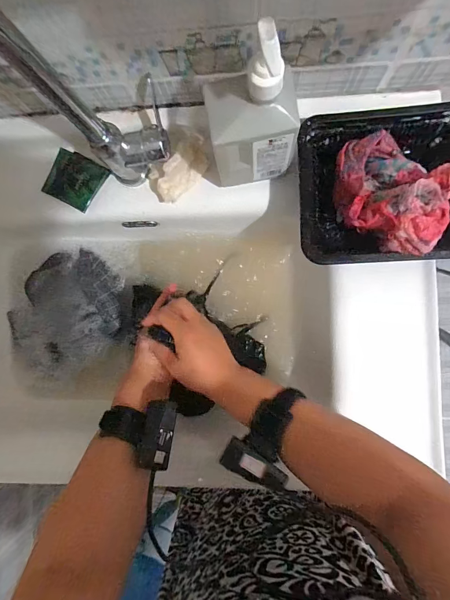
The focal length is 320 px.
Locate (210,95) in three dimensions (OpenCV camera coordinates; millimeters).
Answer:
(-14, -200, 315)

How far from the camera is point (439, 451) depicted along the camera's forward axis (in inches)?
15.91

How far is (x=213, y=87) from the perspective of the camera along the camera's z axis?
12.31 inches

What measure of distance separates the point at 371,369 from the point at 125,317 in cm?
39.6

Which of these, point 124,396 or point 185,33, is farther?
point 124,396

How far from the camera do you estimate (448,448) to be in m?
1.148

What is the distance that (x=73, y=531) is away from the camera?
316mm

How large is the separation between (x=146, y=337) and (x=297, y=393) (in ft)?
0.648

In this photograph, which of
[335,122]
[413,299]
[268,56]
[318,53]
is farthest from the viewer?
[413,299]

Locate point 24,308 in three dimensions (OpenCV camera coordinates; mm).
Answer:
(-341, 15, 552)

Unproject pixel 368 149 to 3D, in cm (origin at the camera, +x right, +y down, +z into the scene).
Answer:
(16.2, -17.0, 36.5)

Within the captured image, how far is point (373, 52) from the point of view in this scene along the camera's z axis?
1.107 ft

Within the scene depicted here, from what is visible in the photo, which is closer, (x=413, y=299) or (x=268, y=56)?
(x=268, y=56)

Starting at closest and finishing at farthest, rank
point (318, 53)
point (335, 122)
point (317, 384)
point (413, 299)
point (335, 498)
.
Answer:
point (335, 498) → point (318, 53) → point (335, 122) → point (413, 299) → point (317, 384)

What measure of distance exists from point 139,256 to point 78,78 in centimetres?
25.1

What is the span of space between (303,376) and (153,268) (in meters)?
0.302

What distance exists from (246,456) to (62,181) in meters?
0.426

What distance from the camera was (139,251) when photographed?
21.29 inches

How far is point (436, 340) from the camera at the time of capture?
1.338 ft

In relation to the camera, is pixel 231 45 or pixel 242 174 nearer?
pixel 231 45

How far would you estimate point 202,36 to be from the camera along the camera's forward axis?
311mm

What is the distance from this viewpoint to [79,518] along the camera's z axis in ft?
1.063

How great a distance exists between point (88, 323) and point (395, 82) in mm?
545
